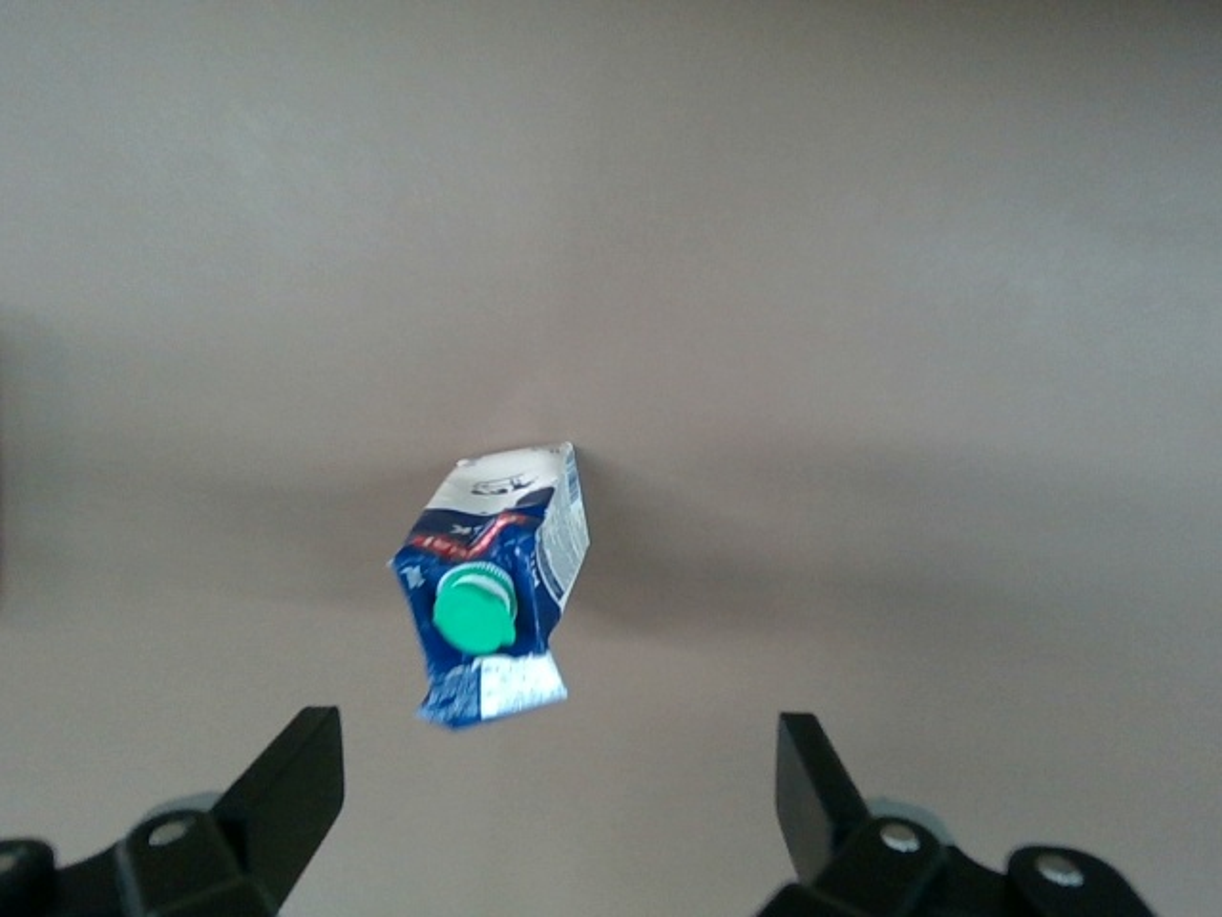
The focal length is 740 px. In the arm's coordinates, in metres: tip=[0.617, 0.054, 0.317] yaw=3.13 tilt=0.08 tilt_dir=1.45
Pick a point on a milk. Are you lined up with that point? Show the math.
Milk: at (495, 581)
Going straight down, the gripper lands at: (598, 460)
Error right in the image ≈ -0.037 m
Error up in the image ≈ -0.013 m
Image right, in the arm's axes = (cos(yaw), sin(yaw)) = (cos(3.13), sin(3.13)) = (-1.000, 0.012)
Image up, in the arm's axes = (-sin(yaw), cos(yaw)) = (-0.012, -1.000)
Move = error right × image right + error up × image up = -0.037 × (-1.000, 0.012) + (-0.013) × (-0.012, -1.000) = (0.037, 0.013) m
Goal = tip + move = (0.617, 0.054) + (0.037, 0.013) = (0.654, 0.067) m
Distance to move = √(0.037² + 0.013²) = 0.039 m
Lined up (within 0.02 m)? 0.039 ≥ 0.02, so no
